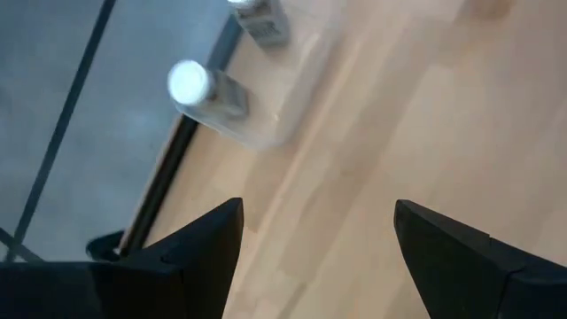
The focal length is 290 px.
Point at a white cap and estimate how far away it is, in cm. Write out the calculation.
Pixel: (190, 79)
Endpoints: (172, 67), (205, 99)
Apparent size = √((205 - 172)² + (99 - 67)²) = 46 px
Real size ≈ 4.8 cm
Distance from the camera = focal length · real size / apparent size = 290 · 4.8 / 46 = 30.3 cm
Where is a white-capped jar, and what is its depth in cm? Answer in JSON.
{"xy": [207, 94], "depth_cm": 28.9}
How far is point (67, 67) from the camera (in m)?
1.490
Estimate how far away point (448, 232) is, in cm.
7.5
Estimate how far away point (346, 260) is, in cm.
36.0
